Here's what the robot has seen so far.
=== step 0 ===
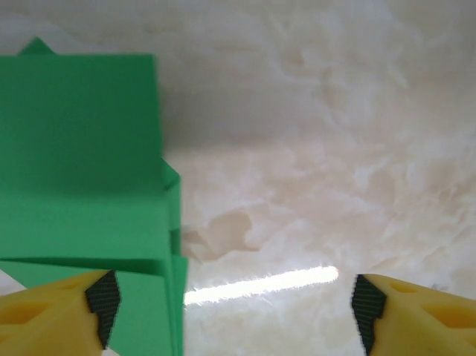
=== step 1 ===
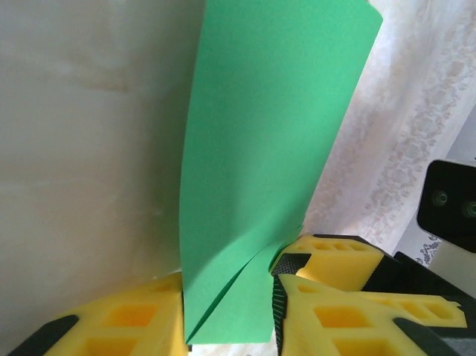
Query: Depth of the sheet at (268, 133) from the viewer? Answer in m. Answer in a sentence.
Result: The z-distance from the camera to the sheet at (268, 133) is 0.091 metres.
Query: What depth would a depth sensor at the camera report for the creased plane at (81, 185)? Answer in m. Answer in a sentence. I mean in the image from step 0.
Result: In camera coordinates, the creased plane at (81, 185) has a depth of 0.133 metres.
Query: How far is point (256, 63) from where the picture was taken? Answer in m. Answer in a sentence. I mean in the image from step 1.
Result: The depth at point (256, 63) is 0.075 metres.
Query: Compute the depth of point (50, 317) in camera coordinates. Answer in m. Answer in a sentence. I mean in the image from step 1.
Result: The z-distance from the camera to point (50, 317) is 0.072 metres.
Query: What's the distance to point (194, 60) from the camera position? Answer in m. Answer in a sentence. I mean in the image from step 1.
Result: Measured from the camera, point (194, 60) is 0.070 metres away.
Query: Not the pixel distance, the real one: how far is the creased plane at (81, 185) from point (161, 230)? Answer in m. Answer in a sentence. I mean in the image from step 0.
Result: The distance of the creased plane at (81, 185) from point (161, 230) is about 0.041 metres.
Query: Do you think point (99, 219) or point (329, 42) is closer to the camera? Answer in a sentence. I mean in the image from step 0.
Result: When point (99, 219) and point (329, 42) are compared by distance to the camera, the closer is point (99, 219).
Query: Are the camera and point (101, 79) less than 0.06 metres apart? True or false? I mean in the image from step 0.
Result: False
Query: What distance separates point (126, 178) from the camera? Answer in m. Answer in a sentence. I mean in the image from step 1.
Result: Point (126, 178) lies at roughly 0.071 metres from the camera.
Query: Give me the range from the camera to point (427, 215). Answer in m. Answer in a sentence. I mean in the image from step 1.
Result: Point (427, 215) has a depth from the camera of 0.163 metres.
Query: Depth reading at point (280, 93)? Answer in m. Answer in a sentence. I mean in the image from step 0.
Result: Point (280, 93) has a depth from the camera of 0.165 metres.
